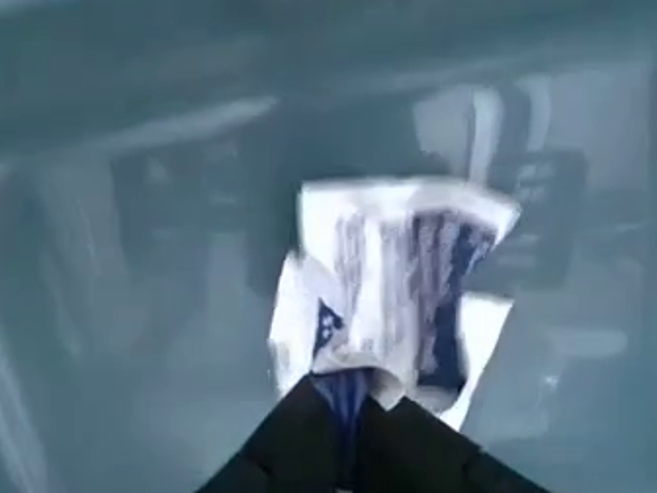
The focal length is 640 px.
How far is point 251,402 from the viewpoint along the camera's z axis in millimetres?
140

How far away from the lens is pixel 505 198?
127 mm

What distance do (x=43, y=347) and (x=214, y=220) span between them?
0.050 metres

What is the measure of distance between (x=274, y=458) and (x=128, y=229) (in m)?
0.073

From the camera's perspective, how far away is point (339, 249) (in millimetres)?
123

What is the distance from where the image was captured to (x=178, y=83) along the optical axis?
4.54 inches

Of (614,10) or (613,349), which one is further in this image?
(613,349)

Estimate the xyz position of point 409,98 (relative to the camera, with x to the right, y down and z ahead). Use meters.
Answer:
(0.015, -0.027, 0.122)

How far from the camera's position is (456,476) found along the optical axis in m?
0.067

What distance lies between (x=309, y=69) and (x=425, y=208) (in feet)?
0.110

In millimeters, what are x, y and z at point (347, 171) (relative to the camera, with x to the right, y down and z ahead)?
(3, -14, 125)

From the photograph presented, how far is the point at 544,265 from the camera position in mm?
132

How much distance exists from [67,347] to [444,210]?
0.282 feet

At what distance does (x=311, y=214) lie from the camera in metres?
0.124

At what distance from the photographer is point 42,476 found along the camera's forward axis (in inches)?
5.67

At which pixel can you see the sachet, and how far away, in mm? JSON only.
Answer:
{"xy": [350, 372], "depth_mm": 105}
